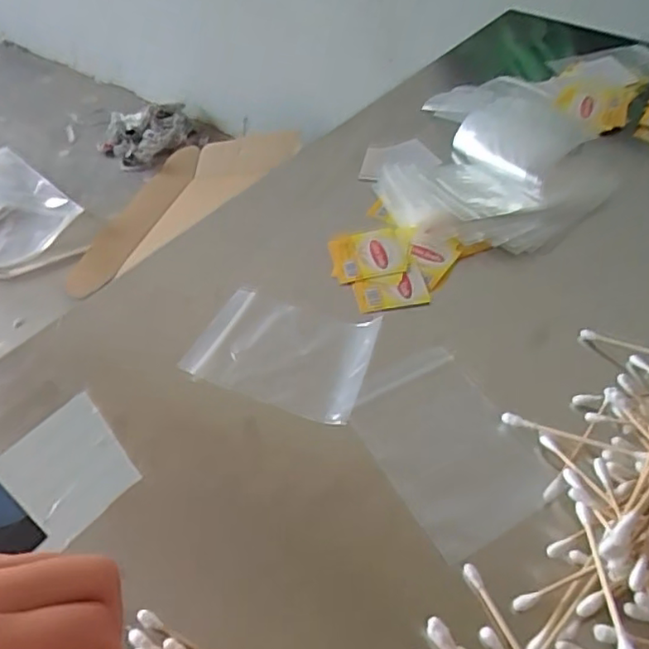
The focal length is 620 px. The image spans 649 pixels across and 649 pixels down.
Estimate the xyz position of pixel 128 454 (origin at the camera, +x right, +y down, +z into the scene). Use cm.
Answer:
(-9.7, 6.4, 30.8)

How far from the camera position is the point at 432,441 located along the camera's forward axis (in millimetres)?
304

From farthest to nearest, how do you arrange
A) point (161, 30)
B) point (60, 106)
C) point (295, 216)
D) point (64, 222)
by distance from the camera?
1. point (60, 106)
2. point (161, 30)
3. point (64, 222)
4. point (295, 216)

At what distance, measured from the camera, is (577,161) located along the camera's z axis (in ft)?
1.445

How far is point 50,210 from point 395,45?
0.722m

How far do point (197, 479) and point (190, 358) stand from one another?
0.240 feet

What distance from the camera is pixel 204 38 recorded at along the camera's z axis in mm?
1238

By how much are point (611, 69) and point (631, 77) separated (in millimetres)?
18

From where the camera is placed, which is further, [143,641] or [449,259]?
[449,259]

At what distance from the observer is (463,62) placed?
1.994ft

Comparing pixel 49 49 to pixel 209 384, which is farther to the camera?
pixel 49 49

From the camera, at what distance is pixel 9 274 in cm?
106.9

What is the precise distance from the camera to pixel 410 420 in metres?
0.313

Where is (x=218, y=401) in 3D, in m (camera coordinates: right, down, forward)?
(-0.056, 0.040, 0.328)

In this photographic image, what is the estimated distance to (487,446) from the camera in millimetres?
302

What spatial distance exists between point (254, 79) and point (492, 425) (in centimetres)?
122.2

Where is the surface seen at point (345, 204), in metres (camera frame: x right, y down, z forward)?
(0.015, -0.086, 0.443)

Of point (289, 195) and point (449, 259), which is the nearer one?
point (449, 259)

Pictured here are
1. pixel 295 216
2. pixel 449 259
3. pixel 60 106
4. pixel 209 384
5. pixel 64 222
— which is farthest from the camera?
pixel 60 106

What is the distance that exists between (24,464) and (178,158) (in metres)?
0.993

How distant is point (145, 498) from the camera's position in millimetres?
292

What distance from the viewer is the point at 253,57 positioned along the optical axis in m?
1.279

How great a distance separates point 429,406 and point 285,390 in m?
0.076
